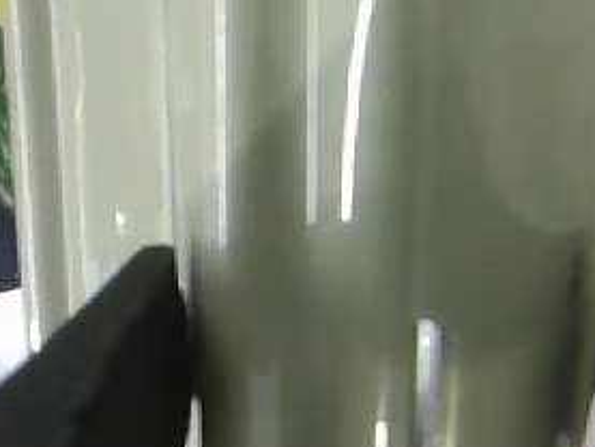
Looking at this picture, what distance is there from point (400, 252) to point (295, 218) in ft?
0.038

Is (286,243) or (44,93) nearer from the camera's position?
(286,243)

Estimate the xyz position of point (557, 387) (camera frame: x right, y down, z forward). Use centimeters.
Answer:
(2.8, 1.7, 11.3)

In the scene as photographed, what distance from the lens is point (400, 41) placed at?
0.295ft

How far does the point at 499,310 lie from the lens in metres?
0.105

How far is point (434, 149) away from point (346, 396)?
0.028 m

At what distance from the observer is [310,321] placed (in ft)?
0.351

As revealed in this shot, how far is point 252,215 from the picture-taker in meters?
0.106

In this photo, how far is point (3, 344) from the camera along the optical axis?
0.489 metres

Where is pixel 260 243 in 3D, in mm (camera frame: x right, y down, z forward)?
(-4, 2, 106)

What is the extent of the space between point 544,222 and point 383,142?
2.0cm

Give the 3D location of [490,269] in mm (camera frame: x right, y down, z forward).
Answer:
(19, 5, 103)

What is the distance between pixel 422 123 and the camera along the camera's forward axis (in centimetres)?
9.3

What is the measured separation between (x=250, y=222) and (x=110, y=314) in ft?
0.051

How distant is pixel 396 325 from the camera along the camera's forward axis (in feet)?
0.336

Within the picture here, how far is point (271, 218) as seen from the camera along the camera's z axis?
0.105 m

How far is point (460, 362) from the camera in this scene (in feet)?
0.347

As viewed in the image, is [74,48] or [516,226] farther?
[74,48]

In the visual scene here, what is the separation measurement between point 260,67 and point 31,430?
0.037m

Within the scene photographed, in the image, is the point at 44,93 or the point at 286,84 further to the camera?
the point at 44,93
